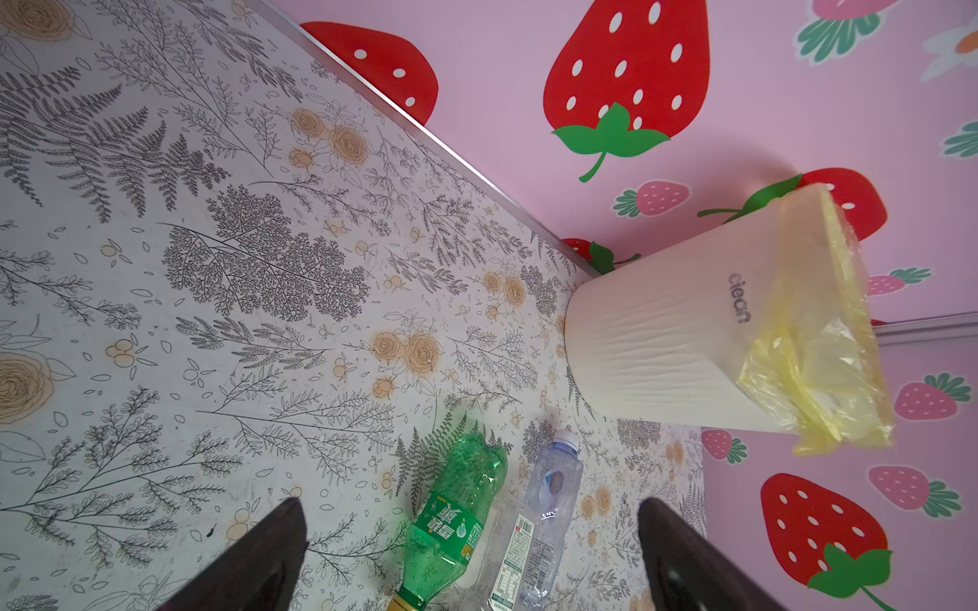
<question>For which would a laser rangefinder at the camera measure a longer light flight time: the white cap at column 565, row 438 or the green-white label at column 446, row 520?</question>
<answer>the white cap</answer>
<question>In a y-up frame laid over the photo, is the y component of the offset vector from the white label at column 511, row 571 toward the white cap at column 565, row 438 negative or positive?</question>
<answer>positive</answer>
